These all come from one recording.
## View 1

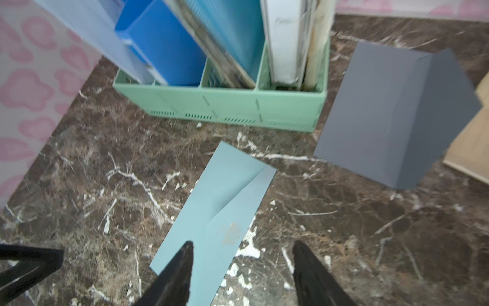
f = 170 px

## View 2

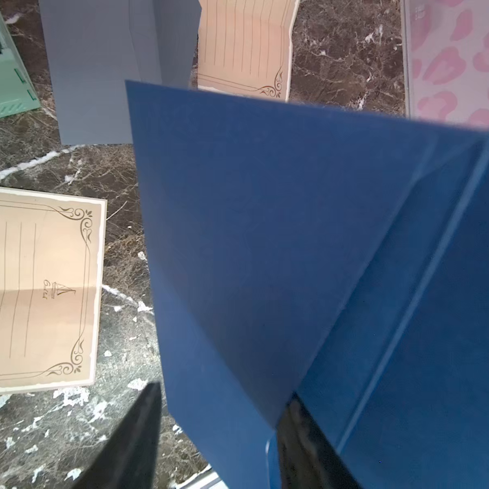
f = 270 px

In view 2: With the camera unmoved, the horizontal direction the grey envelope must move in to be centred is right.
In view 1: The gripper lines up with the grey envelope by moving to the right.
